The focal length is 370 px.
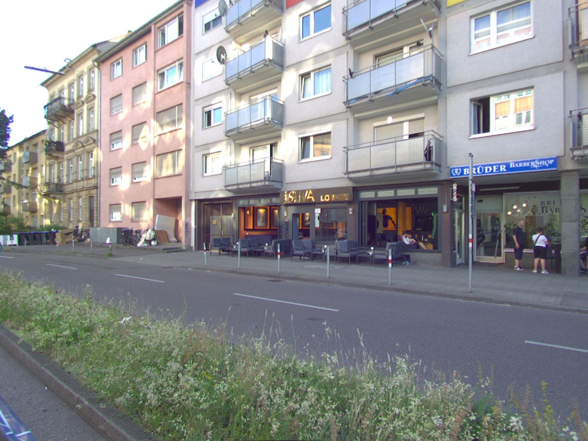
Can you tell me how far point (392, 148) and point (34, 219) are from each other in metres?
44.8

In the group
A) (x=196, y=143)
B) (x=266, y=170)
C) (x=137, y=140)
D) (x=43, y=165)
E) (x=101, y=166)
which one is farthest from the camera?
(x=43, y=165)

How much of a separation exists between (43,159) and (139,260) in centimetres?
3015

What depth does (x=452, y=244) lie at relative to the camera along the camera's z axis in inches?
522

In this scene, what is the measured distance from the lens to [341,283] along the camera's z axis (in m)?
10.5

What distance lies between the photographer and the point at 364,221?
50.7 ft

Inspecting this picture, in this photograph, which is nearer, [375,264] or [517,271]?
[517,271]

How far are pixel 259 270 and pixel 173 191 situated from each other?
12.3 m

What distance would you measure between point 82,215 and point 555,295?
1382 inches

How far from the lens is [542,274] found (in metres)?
11.7

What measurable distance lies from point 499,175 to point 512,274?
3.12 meters

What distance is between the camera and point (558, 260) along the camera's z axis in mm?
13420

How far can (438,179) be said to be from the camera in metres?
13.3

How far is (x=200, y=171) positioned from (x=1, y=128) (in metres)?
31.1

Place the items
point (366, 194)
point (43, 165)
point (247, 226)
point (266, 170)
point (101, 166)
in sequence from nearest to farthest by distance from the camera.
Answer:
point (366, 194) → point (266, 170) → point (247, 226) → point (101, 166) → point (43, 165)

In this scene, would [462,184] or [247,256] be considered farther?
[247,256]

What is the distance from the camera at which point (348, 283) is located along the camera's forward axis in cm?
1043

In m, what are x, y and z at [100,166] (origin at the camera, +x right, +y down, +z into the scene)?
(-16.59, -4.51, 31.02)

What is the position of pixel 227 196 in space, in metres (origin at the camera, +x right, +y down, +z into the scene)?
(-3.74, -1.32, 20.49)

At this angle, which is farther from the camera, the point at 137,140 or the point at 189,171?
the point at 137,140

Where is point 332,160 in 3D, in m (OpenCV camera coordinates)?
(1.66, -2.56, 16.10)

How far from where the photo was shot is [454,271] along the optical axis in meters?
12.5

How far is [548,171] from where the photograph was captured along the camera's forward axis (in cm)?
1155
